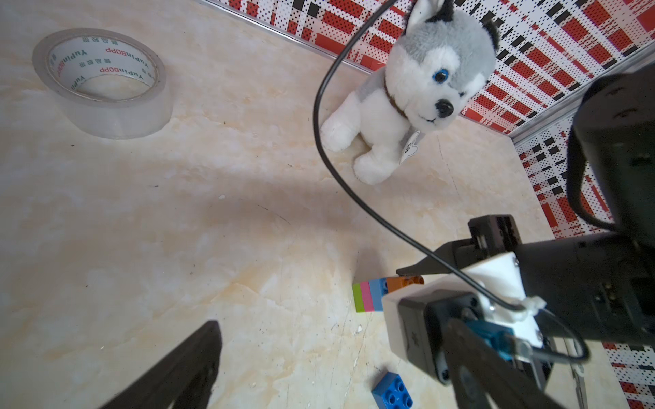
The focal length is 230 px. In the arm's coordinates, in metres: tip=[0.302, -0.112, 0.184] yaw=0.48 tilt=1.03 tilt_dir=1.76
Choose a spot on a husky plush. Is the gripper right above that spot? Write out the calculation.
Husky plush: pixel (410, 98)
Going straight down, the gripper lands at: (256, 333)
Gap right in the picture ≈ 0.113 m
Gap up in the picture ≈ 0.222 m
Picture right, in the arm's axes = (cos(yaw), sin(yaw)) = (cos(0.48), sin(0.48)) = (0.887, 0.462)
Picture up, in the arm's axes = (-sin(yaw), cos(yaw)) = (-0.462, 0.887)
Move = gap right * picture right + gap up * picture up = 0.113 * (0.887, 0.462) + 0.222 * (-0.462, 0.887) = (-0.002, 0.249) m
New position = tip + move = (0.302, -0.112) + (-0.002, 0.249) = (0.300, 0.137) m
Length of the move = sqrt((-0.002)^2 + 0.249^2) = 0.249 m
Lined up (within 0.02 m)? 0.249 >= 0.02, so no
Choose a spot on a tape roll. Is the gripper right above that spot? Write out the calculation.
Tape roll: pixel (78, 54)
Going straight down, the gripper lands at: (256, 333)
Gap right in the picture ≈ -0.217 m
Gap up in the picture ≈ 0.233 m
Picture right, in the arm's axes = (cos(yaw), sin(yaw)) = (cos(0.48), sin(0.48)) = (0.887, 0.462)
Picture up, in the arm's axes = (-sin(yaw), cos(yaw)) = (-0.462, 0.887)
Move = gap right * picture right + gap up * picture up = -0.217 * (0.887, 0.462) + 0.233 * (-0.462, 0.887) = (-0.300, 0.106) m
New position = tip + move = (0.302, -0.112) + (-0.300, 0.106) = (0.002, -0.006) m
Length of the move = sqrt((-0.300)^2 + 0.106^2) = 0.318 m
Lined up (within 0.02 m)? 0.318 >= 0.02, so no
